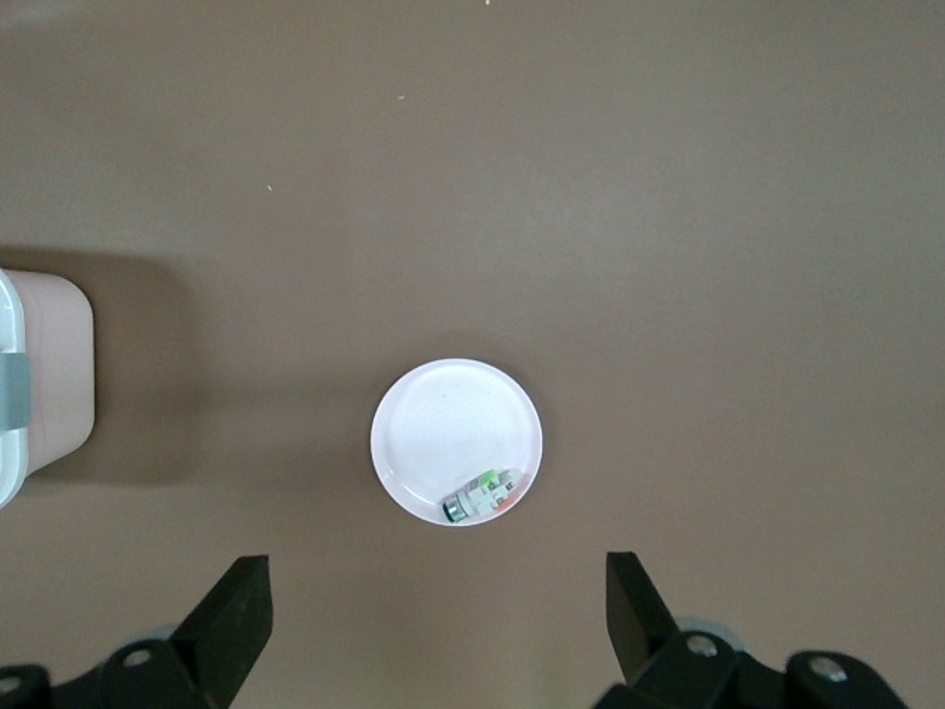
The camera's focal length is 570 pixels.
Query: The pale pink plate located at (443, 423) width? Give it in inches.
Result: Best guess: 7.3 in.
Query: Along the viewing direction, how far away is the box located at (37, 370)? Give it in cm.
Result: Close to 51.2 cm.
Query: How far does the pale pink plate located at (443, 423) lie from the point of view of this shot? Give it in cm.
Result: The depth is 62.7 cm.
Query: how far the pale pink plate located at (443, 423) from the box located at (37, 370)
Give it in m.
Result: Somewhere around 0.384 m.
